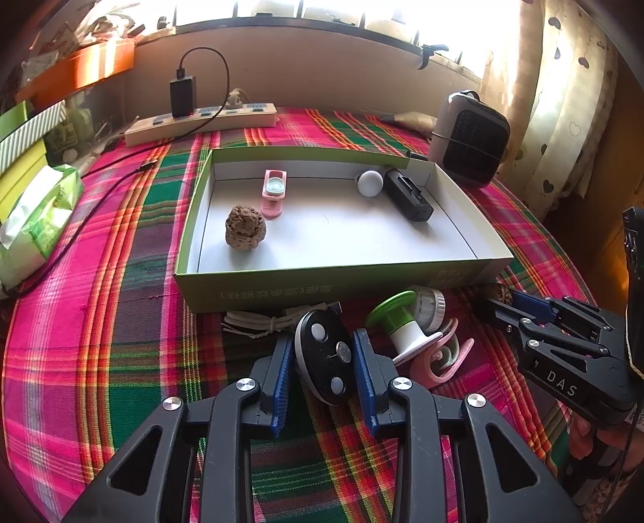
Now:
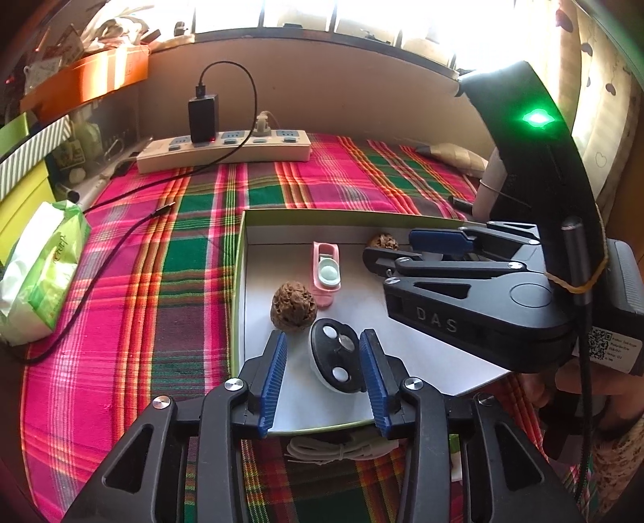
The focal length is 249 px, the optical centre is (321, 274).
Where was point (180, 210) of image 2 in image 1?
[161, 166]
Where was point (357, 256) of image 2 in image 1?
[307, 184]
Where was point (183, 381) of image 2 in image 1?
[148, 276]
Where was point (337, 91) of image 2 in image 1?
[305, 70]
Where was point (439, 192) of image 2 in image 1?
[396, 148]
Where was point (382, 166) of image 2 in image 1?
[344, 130]
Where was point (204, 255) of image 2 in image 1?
[178, 191]
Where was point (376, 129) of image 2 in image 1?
[343, 102]
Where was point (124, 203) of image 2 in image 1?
[114, 168]
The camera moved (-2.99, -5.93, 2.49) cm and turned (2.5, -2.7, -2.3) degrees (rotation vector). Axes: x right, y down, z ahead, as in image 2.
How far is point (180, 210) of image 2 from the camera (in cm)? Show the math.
In image 1: (161, 166)
Lens distortion: too large to triangulate
Depth ≈ 21.4 cm
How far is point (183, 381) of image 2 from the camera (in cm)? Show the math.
In image 1: (148, 276)
Lens distortion: too large to triangulate
Depth ≈ 11.8 cm
